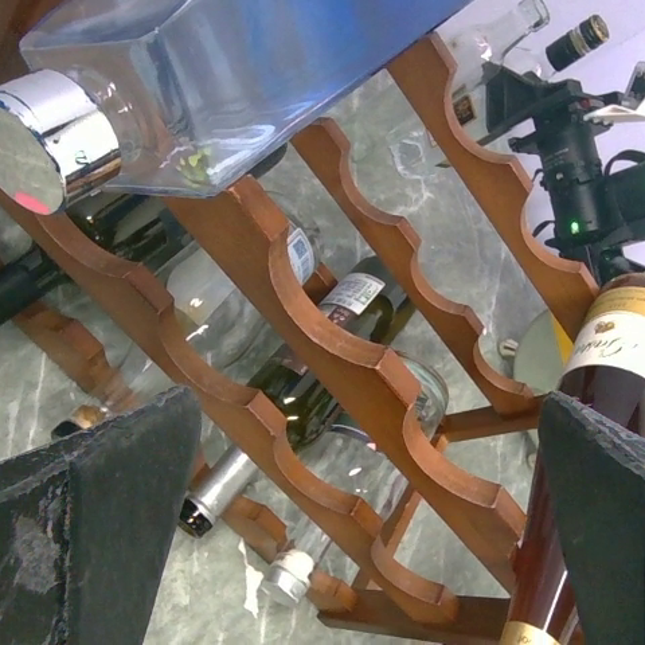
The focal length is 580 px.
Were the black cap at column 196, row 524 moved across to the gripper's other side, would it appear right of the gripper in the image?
yes
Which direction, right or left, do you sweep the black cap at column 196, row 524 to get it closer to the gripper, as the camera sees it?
right
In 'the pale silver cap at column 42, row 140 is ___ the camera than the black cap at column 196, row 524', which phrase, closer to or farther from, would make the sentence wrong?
farther from
